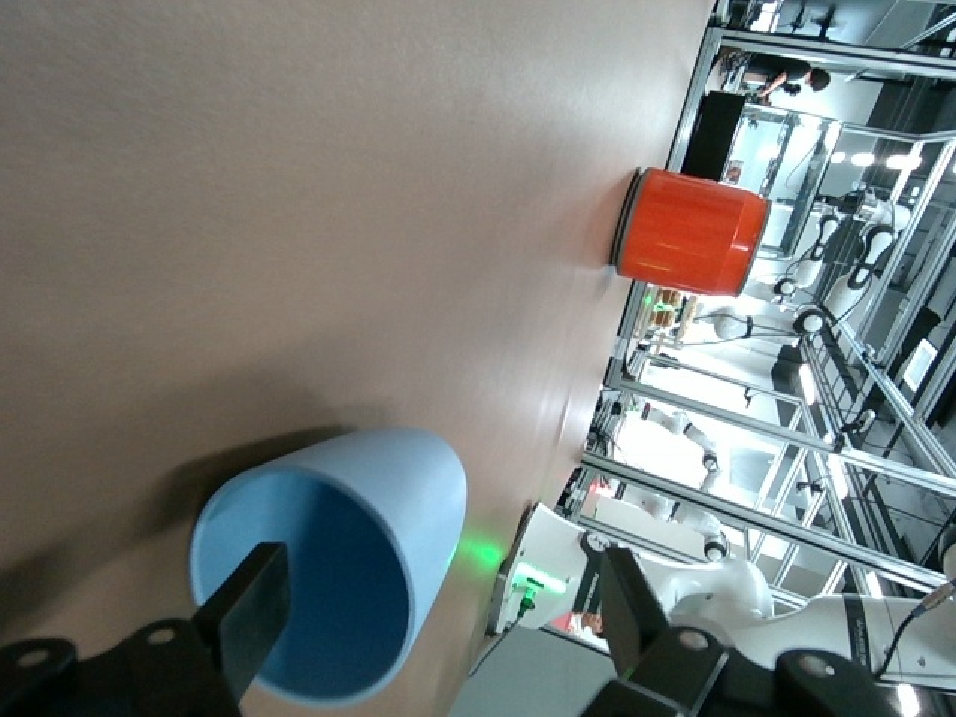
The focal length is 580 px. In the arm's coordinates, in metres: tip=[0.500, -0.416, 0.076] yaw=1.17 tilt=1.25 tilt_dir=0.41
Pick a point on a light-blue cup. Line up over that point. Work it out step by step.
Light-blue cup: pixel (366, 504)
Going straight down, the gripper lands at: (399, 563)
Offset right in the image ~ 0.009 m (as if seen from straight overhead; perspective puts the point's pixel left of the landing spot)
Offset up in the image ~ 0.010 m
Image right, in the arm's axes = (cos(yaw), sin(yaw)) = (cos(1.17), sin(1.17)) = (0.390, 0.921)
Image up, in the arm's axes = (-sin(yaw), cos(yaw)) = (-0.921, 0.390)
Move = offset right * image right + offset up * image up = 0.009 * (0.390, 0.921) + 0.010 * (-0.921, 0.390) = (-0.006, 0.012) m
Target = tip + move = (0.500, -0.416) + (-0.006, 0.012) = (0.494, -0.404) m
Distance to move = sqrt((-0.006)**2 + 0.012**2) = 0.013 m
Lined up before the move (within 0.02 m)? 0.013 < 0.02, so yes
